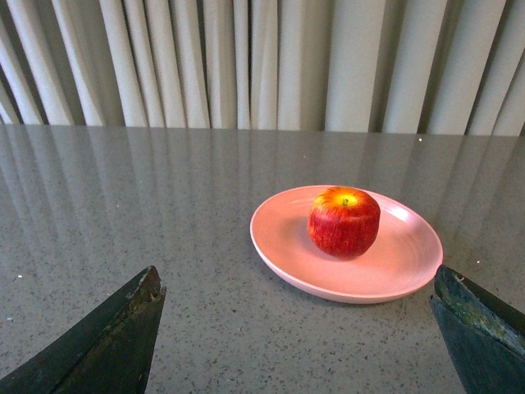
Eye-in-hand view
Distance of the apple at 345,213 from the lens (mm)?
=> 304 mm.
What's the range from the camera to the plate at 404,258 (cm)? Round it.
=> 33 cm.
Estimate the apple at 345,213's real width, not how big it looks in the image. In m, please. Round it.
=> 0.07 m.
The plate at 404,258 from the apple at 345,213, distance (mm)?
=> 88 mm.
